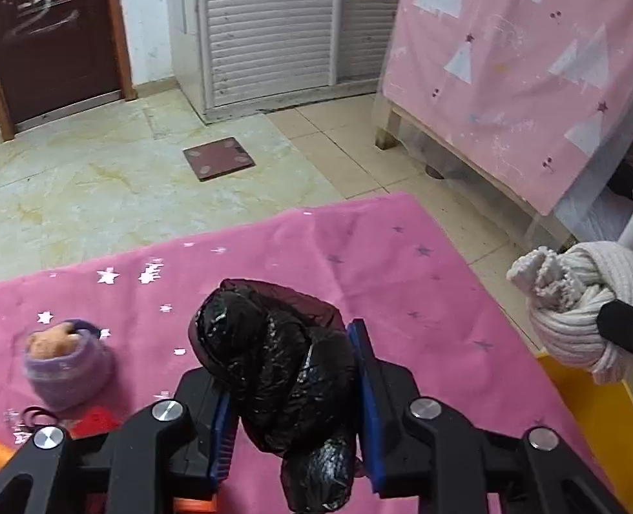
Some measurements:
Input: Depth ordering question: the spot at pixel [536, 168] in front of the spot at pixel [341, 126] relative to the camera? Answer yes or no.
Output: yes
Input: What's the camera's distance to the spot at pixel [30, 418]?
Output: 19.0 cm
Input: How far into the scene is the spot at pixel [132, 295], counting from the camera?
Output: 26.7 cm
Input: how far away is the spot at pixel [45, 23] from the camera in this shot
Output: 153.2 cm
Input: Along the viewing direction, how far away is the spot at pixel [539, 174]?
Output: 112.5 cm
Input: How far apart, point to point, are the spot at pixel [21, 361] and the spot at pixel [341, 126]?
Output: 190.2 cm
